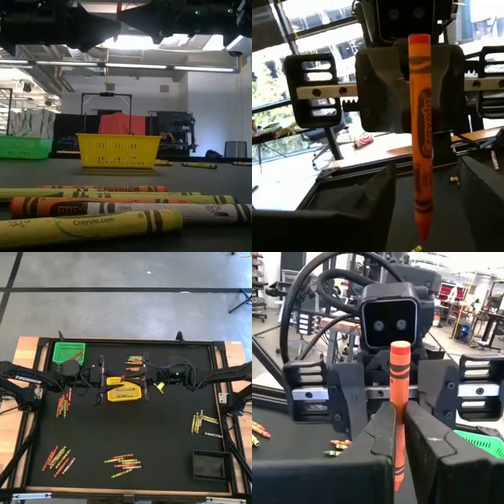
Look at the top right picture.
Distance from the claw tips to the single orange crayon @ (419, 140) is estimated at 19 millimeters.
